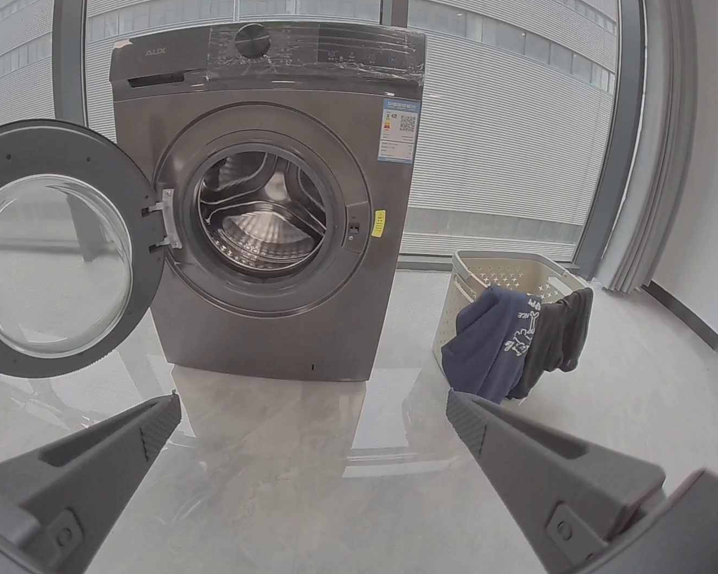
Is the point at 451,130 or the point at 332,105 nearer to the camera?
the point at 332,105

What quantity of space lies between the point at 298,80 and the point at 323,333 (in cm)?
53.9

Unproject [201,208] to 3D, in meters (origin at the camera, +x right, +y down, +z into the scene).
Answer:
(-0.337, -0.167, 0.534)

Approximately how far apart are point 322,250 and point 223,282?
236 mm

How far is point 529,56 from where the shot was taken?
104.2 centimetres

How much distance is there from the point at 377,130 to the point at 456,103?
0.989 meters

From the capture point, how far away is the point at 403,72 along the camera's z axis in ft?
1.294

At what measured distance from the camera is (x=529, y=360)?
0.707m

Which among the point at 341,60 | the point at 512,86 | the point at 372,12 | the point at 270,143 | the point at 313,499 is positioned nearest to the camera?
the point at 341,60

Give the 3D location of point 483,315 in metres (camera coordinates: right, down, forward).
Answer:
(0.289, 0.068, 0.647)

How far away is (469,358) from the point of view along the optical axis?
2.218 ft

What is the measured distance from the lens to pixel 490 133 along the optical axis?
4.049 ft

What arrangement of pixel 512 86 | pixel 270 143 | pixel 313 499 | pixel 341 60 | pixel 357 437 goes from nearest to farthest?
pixel 341 60
pixel 270 143
pixel 313 499
pixel 357 437
pixel 512 86

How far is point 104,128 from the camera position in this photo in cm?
88.5

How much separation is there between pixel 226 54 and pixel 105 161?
0.894 ft

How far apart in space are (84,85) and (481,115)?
6.405ft

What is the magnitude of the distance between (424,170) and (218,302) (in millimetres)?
1112

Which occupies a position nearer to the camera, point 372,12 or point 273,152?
point 273,152

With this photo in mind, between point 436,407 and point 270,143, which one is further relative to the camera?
point 436,407

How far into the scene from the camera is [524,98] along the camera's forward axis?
1.158 metres

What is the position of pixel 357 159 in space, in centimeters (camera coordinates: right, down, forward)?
(0.1, -22.7, 47.6)

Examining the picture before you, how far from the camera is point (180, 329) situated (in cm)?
63.8

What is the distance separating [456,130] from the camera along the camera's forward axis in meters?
1.210
